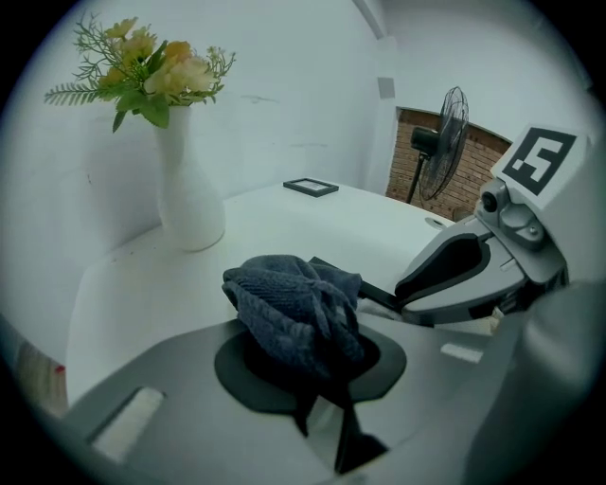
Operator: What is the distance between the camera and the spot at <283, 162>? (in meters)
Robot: 0.49 m
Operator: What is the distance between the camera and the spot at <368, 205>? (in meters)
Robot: 0.36 m
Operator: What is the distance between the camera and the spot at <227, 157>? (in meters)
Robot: 0.33 m
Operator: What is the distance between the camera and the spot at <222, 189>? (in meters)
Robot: 0.36 m
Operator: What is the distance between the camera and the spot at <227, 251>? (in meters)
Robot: 0.20 m
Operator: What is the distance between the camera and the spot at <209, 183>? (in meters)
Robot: 0.18 m
